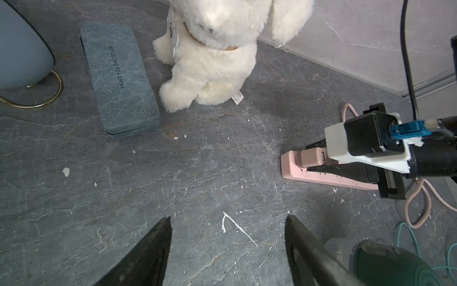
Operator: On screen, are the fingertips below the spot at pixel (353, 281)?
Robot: no
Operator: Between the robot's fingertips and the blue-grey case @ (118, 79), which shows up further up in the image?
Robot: the blue-grey case @ (118, 79)
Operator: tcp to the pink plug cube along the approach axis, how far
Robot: 148 millimeters
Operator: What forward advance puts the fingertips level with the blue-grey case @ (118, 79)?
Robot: 160 millimeters
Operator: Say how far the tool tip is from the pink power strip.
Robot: 208 millimeters
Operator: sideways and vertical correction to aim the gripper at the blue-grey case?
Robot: left by 145 millimeters / up by 56 millimeters
